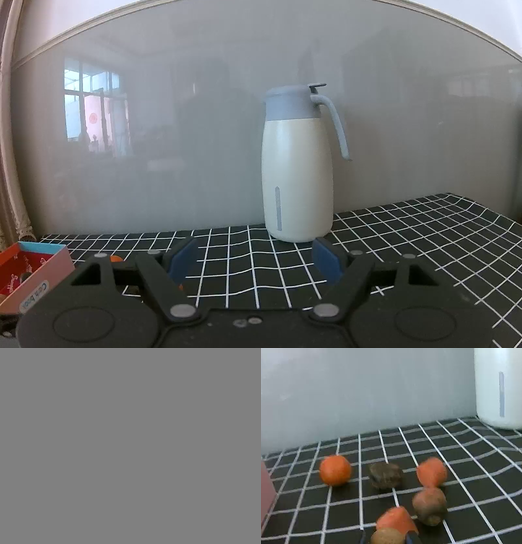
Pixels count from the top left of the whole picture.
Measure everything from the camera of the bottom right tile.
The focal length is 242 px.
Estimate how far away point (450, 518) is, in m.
0.223
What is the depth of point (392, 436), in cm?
42.6
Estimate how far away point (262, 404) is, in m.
0.440
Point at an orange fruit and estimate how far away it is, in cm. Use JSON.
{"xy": [398, 519], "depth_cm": 20.1}
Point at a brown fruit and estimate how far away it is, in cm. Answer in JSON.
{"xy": [428, 506], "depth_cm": 20.5}
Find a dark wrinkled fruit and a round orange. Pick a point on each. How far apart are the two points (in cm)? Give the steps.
Dark wrinkled fruit: at (386, 475), depth ≈ 26.6 cm
Round orange: at (335, 470), depth ≈ 28.7 cm
Difference in the image plane ≈ 6.2 cm
Depth difference = 28.7 − 26.6 = 2.1 cm
Total distance = √(difference in the image plane² + depth difference²) = √(6.2² + 2.1²) = 6.5 cm
